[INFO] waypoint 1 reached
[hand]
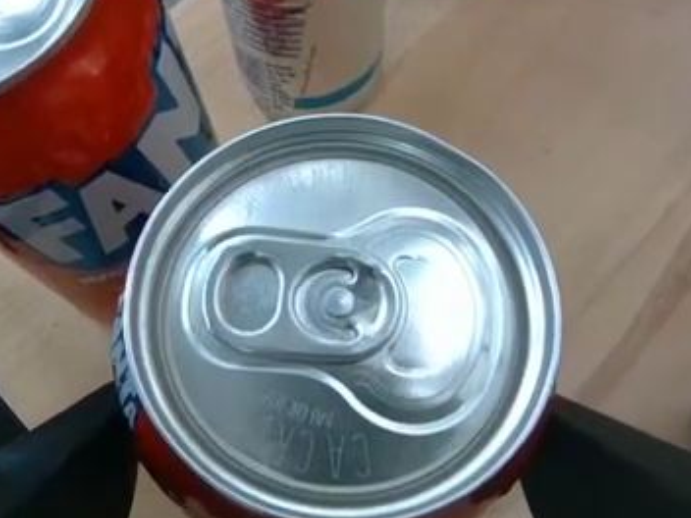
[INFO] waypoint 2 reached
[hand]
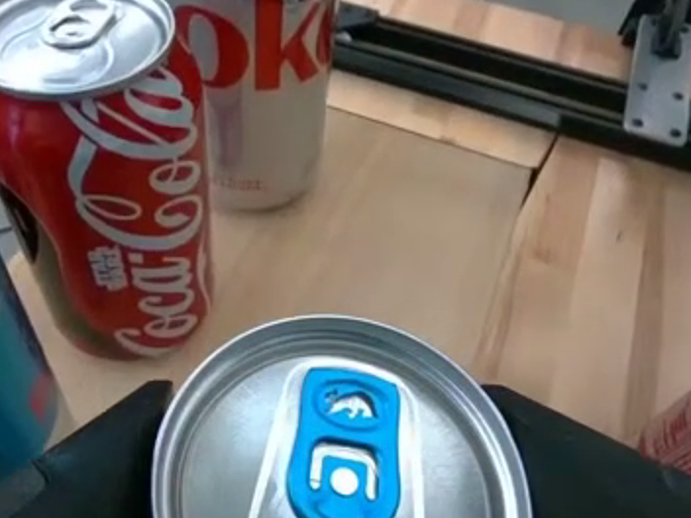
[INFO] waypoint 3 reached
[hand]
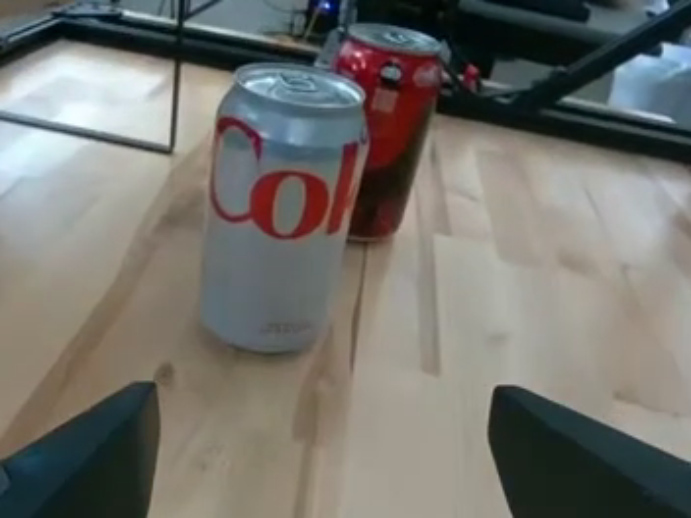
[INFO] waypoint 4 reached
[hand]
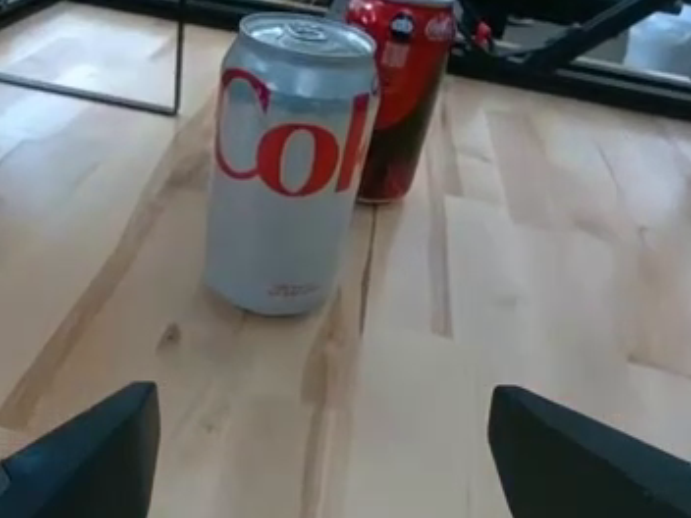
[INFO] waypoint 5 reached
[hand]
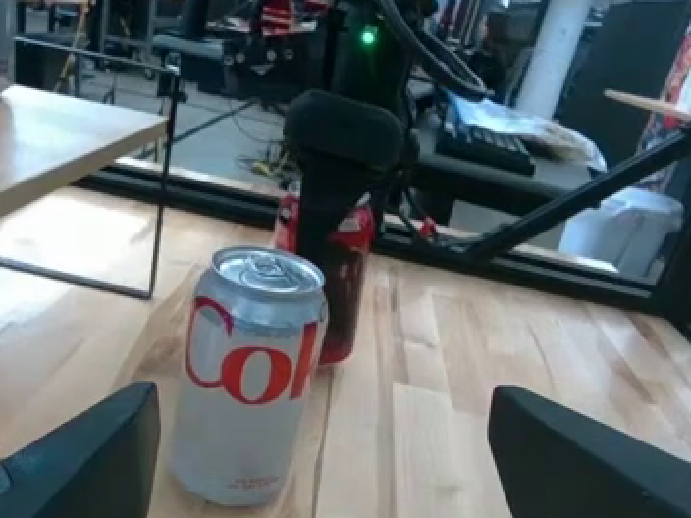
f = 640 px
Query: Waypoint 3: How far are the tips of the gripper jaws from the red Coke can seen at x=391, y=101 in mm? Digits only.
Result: 285
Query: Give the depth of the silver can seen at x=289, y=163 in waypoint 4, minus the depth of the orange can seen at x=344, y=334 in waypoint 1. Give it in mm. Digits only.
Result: 165
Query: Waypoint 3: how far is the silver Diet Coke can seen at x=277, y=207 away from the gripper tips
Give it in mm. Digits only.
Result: 160
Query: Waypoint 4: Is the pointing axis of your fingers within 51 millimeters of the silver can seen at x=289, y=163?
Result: yes
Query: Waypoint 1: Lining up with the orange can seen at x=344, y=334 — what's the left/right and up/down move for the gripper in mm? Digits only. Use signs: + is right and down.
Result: 0, -22
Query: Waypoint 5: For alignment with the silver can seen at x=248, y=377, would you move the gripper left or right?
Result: left
